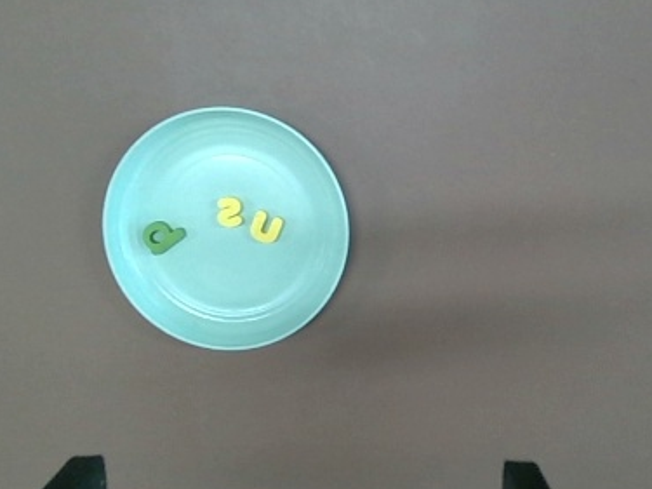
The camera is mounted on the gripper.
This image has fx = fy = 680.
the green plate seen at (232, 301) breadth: 19.9 centimeters
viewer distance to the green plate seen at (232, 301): 56.9 centimeters
